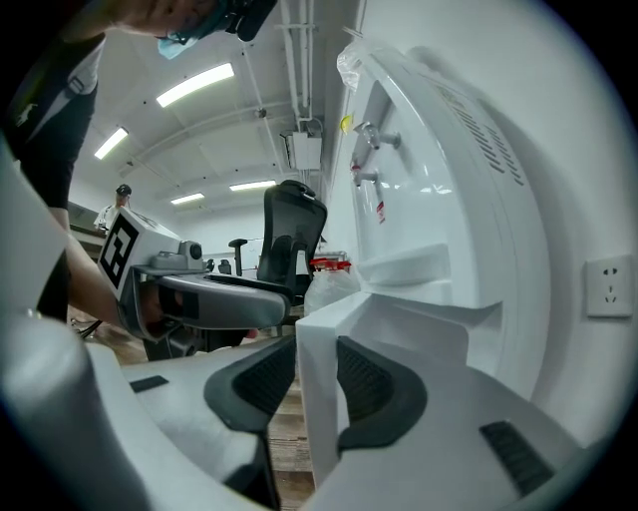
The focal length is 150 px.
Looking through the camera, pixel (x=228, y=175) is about 11 feet away.
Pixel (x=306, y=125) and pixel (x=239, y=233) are 12 feet apart.
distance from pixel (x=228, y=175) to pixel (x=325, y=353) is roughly 16 feet
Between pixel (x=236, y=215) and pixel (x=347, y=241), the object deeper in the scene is pixel (x=236, y=215).
